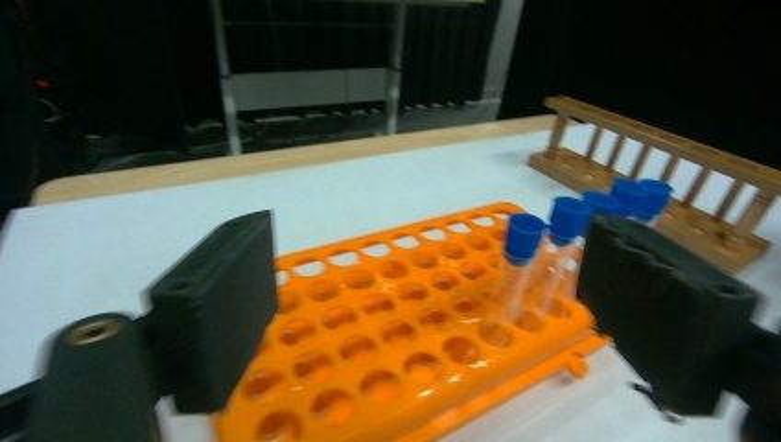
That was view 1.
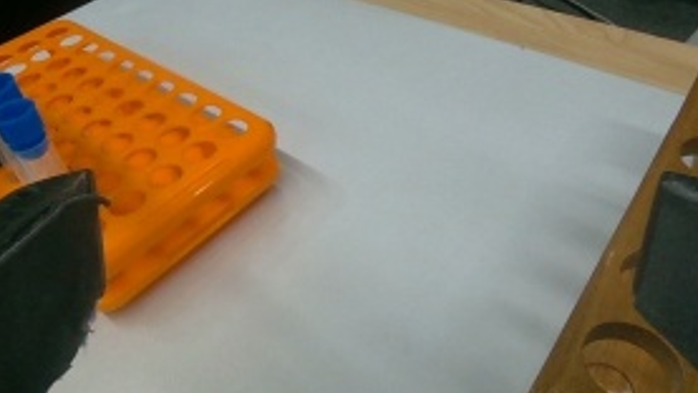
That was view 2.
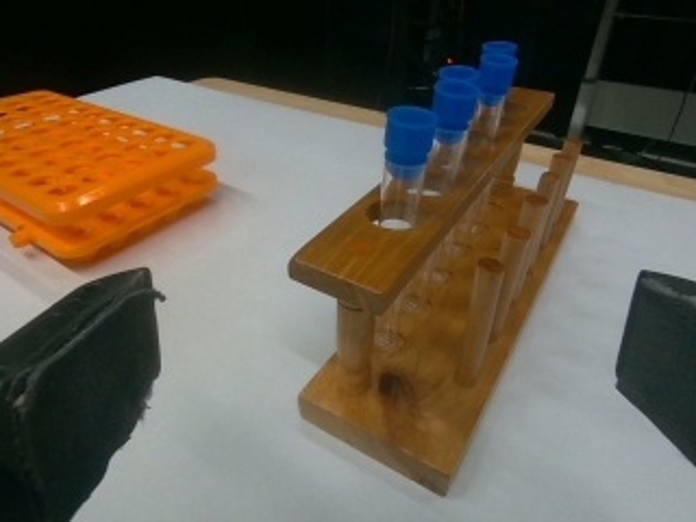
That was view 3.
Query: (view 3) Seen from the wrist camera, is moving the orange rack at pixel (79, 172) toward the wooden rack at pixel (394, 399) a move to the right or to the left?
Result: right
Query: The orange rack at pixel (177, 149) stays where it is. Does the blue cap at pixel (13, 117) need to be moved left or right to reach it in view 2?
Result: right
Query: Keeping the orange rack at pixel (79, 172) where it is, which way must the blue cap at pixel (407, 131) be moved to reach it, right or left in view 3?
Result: left
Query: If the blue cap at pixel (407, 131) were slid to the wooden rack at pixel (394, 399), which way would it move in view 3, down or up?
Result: down
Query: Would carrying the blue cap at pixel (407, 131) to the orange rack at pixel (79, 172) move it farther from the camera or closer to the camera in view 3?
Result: farther
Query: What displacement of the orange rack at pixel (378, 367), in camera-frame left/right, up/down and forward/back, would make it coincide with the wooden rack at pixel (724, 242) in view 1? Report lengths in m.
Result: 0.307 m to the right, then 0.048 m up, then 0.175 m forward
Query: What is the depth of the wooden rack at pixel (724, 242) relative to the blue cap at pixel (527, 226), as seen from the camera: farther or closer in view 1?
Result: farther
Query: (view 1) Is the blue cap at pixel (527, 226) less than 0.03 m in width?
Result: yes
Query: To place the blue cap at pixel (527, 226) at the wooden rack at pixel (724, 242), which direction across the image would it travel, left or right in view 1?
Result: right
